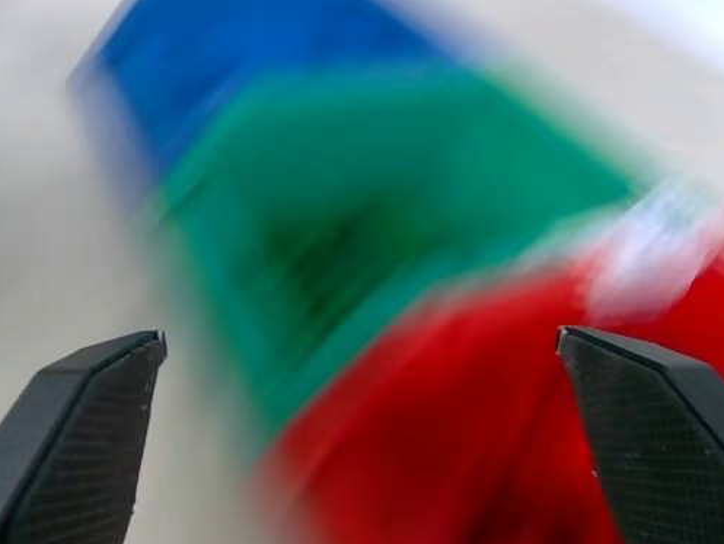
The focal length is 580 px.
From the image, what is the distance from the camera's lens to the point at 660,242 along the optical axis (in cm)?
19.3

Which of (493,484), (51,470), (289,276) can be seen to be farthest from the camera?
(289,276)

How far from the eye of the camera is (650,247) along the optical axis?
0.625 ft

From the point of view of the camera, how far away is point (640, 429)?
0.078 metres

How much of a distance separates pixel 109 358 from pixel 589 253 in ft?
0.488

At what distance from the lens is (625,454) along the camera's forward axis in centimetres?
8.2

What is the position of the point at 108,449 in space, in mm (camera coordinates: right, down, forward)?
(-34, 24, 74)

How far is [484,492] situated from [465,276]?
66 mm

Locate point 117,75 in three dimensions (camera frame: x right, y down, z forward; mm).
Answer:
(-125, -100, 291)

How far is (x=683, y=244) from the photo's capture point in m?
0.200

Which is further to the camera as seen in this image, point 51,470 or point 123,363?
point 123,363

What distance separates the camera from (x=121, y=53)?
0.290 metres

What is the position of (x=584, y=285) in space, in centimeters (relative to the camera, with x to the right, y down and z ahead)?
(6.8, 0.4, 17.8)

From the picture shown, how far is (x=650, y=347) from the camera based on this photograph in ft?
0.279

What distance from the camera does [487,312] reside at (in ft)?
0.520

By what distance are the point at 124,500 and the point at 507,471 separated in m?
0.124

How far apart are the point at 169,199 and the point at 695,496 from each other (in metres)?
0.200

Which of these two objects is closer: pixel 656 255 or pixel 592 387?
pixel 592 387

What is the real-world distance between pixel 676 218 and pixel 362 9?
0.234m

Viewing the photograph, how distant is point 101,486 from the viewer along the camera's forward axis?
0.230 feet

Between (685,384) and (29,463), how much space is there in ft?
0.253

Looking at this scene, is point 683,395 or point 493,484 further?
point 493,484

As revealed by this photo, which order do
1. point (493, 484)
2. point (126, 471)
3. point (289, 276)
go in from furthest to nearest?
point (289, 276)
point (493, 484)
point (126, 471)
